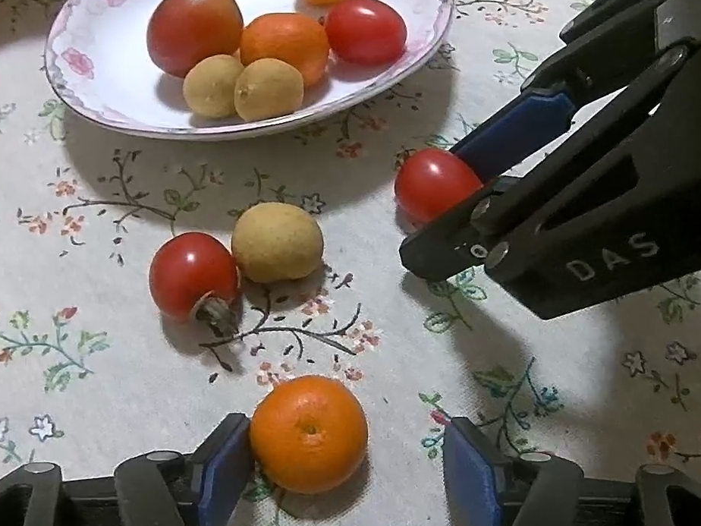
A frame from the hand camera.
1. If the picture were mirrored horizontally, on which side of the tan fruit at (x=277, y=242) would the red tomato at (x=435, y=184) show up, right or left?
left
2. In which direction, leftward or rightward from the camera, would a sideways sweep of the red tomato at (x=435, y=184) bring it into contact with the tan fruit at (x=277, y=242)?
leftward
